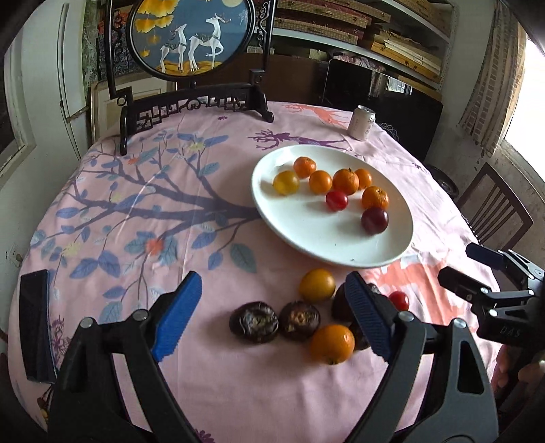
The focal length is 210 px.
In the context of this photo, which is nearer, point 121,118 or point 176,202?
point 176,202

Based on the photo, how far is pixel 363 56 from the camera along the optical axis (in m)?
0.985

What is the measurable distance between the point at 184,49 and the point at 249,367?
1.861 ft

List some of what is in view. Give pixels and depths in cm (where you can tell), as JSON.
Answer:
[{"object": "white plate", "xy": [306, 234], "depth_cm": 26.1}, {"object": "framed deer screen", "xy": [191, 37]}, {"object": "yellow fruit", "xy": [286, 182], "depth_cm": 28.7}, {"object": "dark purple plum", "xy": [374, 220], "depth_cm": 26.1}]

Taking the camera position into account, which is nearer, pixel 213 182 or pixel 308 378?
pixel 308 378

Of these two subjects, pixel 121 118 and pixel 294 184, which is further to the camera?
pixel 121 118

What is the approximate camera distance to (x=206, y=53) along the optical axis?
364 mm

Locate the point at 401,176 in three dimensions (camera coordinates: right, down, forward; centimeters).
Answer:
(29.9, -9.2, 41.6)

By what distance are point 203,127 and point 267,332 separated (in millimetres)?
448

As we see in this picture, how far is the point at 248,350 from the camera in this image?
0.544 ft

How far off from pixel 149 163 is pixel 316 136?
1.266ft

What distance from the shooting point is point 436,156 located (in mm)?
1245

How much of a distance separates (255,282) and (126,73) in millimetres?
1450

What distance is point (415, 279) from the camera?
238mm

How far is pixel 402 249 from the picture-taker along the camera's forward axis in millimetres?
232

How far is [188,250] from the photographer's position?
9.04 inches

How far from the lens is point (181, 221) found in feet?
0.848

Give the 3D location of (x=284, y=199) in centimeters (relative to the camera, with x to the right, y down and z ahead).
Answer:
(1.7, -2.4, 30.0)
